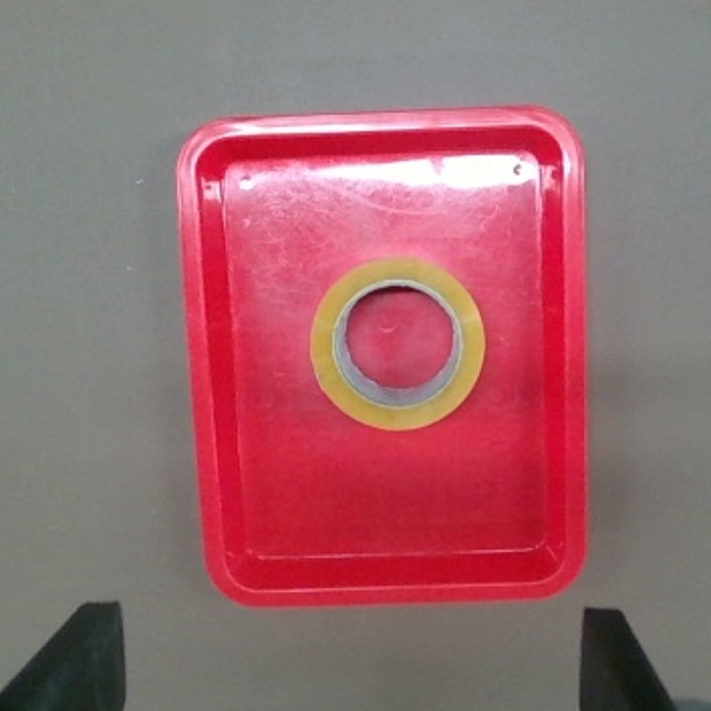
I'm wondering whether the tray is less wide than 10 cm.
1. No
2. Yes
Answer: 1
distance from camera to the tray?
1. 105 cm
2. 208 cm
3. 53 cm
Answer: 3
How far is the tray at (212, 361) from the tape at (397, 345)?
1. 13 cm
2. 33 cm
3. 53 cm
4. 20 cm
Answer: 1
